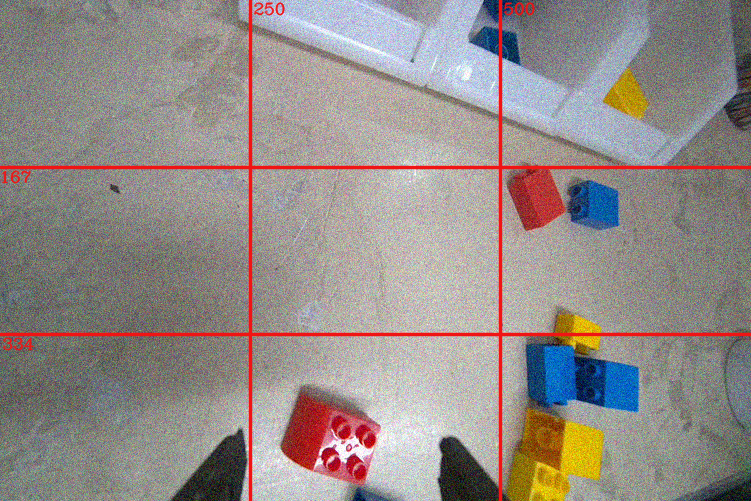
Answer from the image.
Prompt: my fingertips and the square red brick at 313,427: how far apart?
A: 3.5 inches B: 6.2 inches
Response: A

